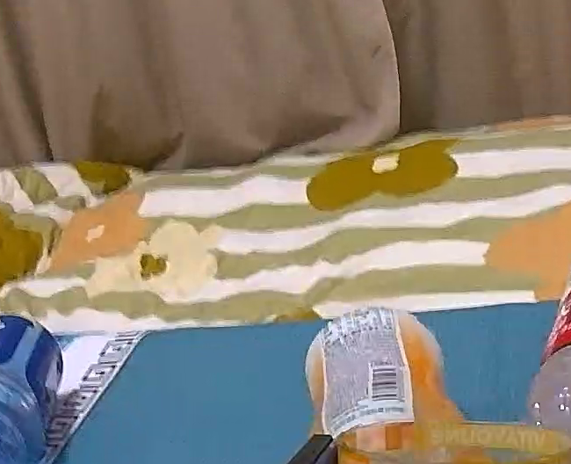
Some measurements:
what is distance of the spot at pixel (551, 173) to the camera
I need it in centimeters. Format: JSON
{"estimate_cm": 92.3}

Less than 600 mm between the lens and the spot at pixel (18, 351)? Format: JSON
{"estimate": true}

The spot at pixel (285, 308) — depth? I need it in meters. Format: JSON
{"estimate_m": 0.809}

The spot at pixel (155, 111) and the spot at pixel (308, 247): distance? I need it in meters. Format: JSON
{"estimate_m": 0.795}

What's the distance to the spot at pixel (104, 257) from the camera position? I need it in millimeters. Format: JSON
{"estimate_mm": 1130}

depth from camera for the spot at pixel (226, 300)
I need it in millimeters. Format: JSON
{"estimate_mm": 874}

